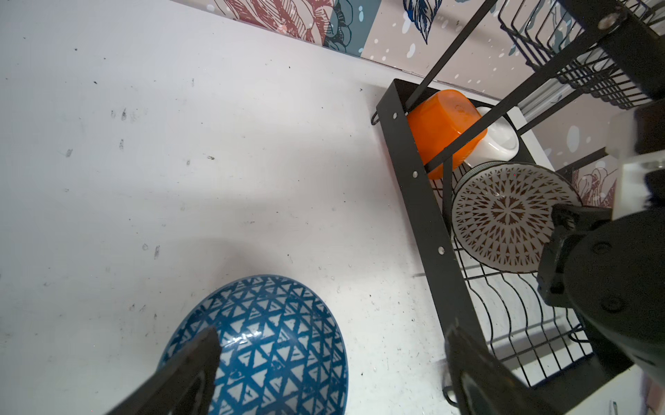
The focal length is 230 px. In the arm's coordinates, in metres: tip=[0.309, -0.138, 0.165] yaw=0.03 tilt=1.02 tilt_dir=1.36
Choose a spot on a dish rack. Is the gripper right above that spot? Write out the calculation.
Dish rack: at (424, 200)
Spot straight below the gripper: (278, 339)
Gap right in the picture ≈ 0.166 m
Gap up in the picture ≈ 0.142 m
Picture right, in the arm's axes = (cos(yaw), sin(yaw)) = (cos(0.03), sin(0.03)) = (1.000, 0.030)
Picture up, in the arm's axes = (-sin(yaw), cos(yaw)) = (-0.030, 1.000)
Move = gap right × picture right + gap up × picture up = 0.166 × (1.000, 0.030) + 0.142 × (-0.030, 1.000) = (0.162, 0.147) m
Goal = tip + move = (0.309, -0.138) + (0.162, 0.147) = (0.471, 0.009) m
Distance to move = √(0.162² + 0.147²) = 0.219 m
Lined up (within 0.02 m)? 0.219 ≥ 0.02, so no
